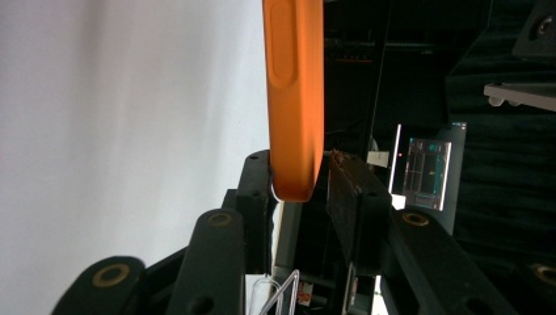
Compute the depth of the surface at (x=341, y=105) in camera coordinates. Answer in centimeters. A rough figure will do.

Somewhere near 189 centimeters.

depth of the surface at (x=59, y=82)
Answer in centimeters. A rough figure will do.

Somewhere near 12 centimeters.

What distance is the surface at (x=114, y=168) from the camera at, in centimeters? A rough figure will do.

Roughly 15 centimeters.

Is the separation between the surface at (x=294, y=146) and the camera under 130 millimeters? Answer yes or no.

yes

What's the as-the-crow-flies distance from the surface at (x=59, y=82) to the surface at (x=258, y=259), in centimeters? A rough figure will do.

Somewhere around 12 centimeters.

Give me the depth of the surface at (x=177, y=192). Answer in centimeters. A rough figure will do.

It's 21 centimeters away.

